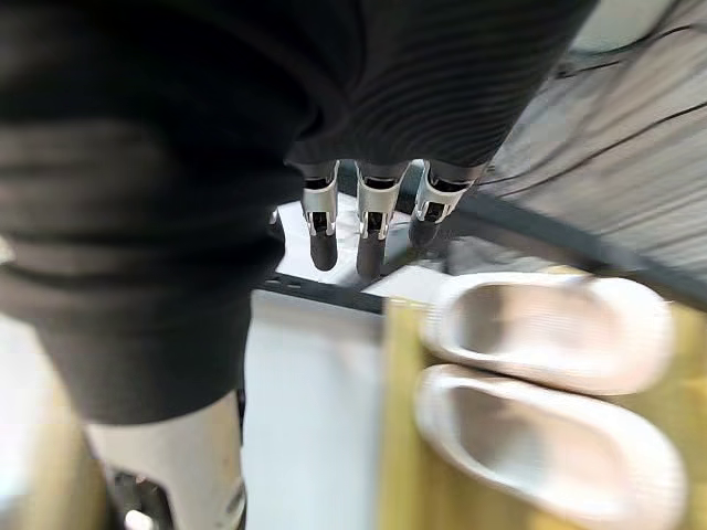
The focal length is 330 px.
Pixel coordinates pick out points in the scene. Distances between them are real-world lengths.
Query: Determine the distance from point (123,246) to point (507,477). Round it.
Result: roughly 0.32 m
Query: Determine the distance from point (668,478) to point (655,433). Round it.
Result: roughly 0.03 m
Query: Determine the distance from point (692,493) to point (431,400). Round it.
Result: roughly 0.24 m
